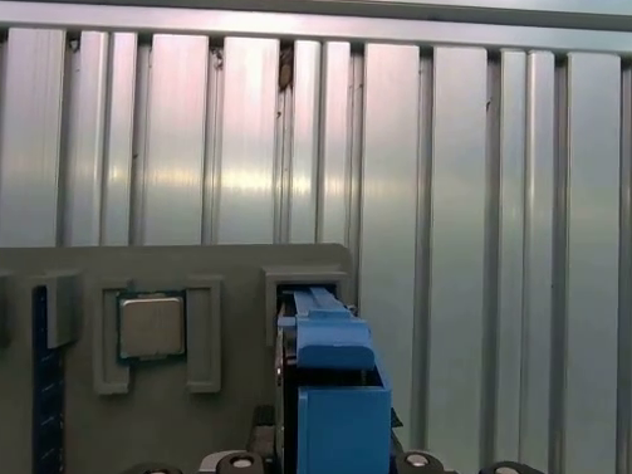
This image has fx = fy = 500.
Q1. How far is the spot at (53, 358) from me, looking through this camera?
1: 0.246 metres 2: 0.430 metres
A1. 1

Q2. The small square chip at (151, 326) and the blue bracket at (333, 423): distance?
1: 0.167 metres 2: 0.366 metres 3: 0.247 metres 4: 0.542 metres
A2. 1

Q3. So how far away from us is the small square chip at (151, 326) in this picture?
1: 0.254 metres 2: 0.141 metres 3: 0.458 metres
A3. 1

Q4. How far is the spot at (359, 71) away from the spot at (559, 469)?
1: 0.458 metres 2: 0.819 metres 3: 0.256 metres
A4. 3

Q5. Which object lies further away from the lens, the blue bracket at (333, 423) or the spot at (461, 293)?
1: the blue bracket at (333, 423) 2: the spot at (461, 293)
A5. 2

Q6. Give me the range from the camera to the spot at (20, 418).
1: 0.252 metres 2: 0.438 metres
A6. 1

